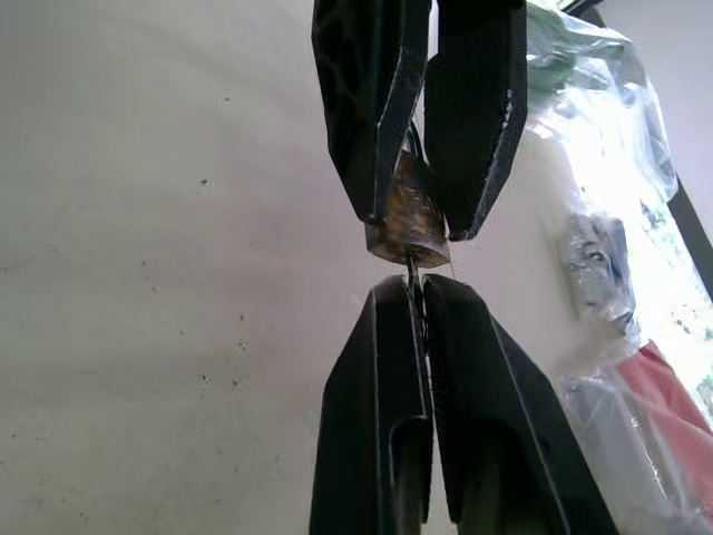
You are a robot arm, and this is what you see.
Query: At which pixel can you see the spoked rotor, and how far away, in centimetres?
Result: not in view
Query: Give me the direct distance from the spot at (x=368, y=62) to the spot at (x=127, y=422). (in centimetres)
Result: 12.4 centimeters
Query: Is a key visible? (Y/N)
Result: Y
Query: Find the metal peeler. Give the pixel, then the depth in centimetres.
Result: not in this picture
